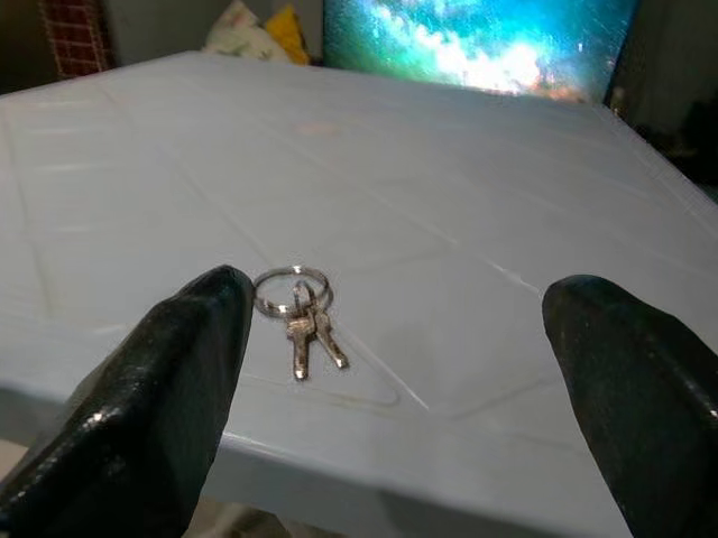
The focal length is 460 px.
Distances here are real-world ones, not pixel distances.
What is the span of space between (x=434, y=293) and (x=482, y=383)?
6.9 centimetres

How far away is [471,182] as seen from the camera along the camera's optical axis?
16.47 inches

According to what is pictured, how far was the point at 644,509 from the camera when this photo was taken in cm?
7.0

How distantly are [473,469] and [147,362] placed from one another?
0.146 m

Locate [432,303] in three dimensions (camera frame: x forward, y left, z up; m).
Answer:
(0.255, -0.043, -0.020)

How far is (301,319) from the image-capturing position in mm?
232

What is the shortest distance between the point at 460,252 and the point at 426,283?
0.049 metres

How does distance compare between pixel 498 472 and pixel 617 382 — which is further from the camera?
pixel 498 472

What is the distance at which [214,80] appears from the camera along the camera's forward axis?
0.774 metres

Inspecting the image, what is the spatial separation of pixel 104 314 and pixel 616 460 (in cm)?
23.2

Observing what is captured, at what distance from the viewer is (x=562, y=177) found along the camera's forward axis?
0.453 meters

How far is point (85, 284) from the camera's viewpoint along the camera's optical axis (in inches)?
9.92

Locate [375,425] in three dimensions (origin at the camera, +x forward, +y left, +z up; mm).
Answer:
(187, -8, -64)

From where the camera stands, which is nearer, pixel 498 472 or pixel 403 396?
pixel 498 472

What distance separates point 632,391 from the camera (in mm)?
73

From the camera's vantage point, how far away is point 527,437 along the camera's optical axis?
185mm

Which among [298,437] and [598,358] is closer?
[598,358]

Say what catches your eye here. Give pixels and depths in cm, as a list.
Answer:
- keys (298, 312): 23.8 cm
